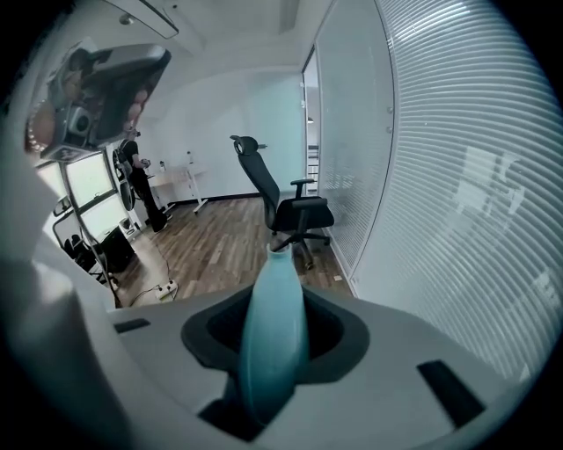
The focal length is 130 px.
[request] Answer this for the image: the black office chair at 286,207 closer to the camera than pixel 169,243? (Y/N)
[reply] Y
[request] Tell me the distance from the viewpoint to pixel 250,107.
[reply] 6.3 feet
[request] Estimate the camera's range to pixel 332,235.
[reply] 4.6 feet
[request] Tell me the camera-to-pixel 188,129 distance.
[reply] 6.6 feet
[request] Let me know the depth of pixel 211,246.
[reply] 5.0 feet
